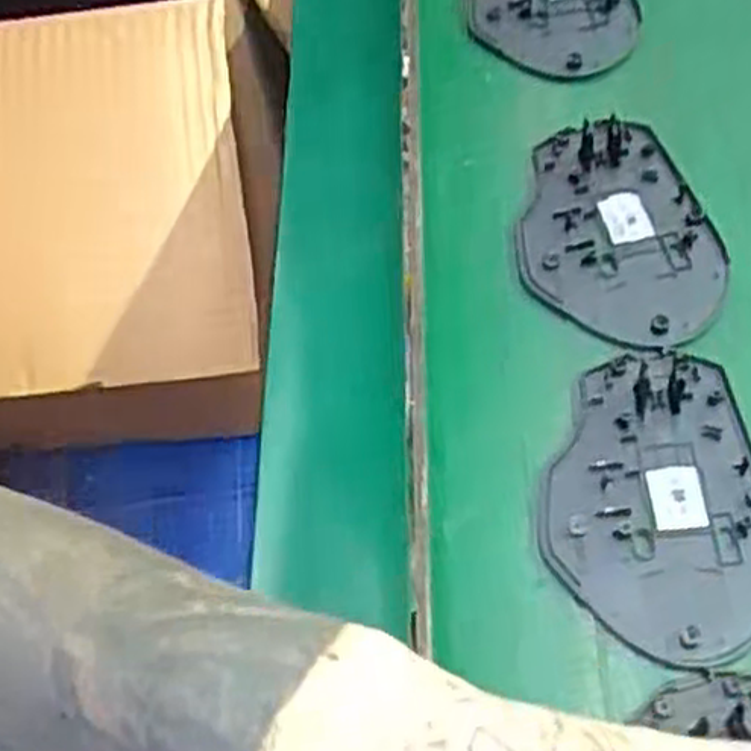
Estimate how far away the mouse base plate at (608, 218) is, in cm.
42.0
